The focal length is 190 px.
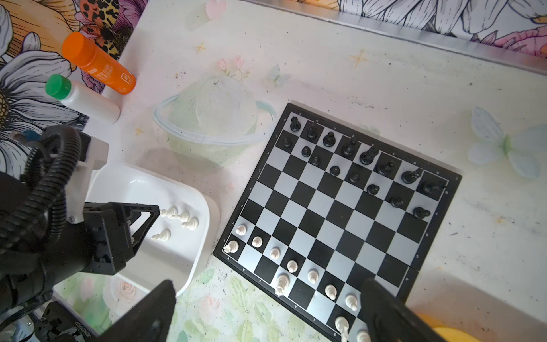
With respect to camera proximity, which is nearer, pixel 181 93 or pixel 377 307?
pixel 377 307

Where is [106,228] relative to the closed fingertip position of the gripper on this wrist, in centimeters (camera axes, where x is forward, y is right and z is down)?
(10.1, -16.3, -0.5)

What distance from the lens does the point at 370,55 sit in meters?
0.35

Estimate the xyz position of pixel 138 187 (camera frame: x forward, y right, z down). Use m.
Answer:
(0.401, -0.271, 0.015)

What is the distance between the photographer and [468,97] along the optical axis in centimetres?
30.4

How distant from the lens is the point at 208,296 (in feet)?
1.12

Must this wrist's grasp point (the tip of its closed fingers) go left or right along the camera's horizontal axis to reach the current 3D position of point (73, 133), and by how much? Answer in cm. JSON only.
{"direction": "left", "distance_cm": 14.5}

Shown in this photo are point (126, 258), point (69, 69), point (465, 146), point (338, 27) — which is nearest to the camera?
point (126, 258)

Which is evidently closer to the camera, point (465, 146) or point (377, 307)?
point (377, 307)

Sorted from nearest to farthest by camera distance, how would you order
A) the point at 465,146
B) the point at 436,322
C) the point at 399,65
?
the point at 436,322
the point at 465,146
the point at 399,65

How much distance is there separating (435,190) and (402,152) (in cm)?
6.6

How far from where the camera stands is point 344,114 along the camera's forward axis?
1.114ft

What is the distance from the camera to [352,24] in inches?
14.47

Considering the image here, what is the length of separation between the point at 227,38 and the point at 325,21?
0.20m

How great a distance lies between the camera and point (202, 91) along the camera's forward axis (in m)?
0.41

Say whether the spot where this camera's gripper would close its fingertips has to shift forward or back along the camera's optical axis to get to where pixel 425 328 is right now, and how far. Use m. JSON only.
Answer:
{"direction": "back", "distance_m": 0.032}

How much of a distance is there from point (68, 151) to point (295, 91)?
331mm

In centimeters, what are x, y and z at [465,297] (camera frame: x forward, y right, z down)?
(26.8, 27.6, 15.3)

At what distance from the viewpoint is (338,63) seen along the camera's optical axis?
1.169ft

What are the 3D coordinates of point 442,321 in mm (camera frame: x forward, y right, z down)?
(269, 245, 185)

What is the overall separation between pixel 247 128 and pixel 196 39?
245 millimetres

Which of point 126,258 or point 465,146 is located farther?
point 465,146

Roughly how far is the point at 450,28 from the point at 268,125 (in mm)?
348

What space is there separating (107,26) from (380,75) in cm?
64.5

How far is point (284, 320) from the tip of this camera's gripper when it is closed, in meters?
0.27

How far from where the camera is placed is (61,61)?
0.43 m

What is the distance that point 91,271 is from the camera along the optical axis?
8.19 inches
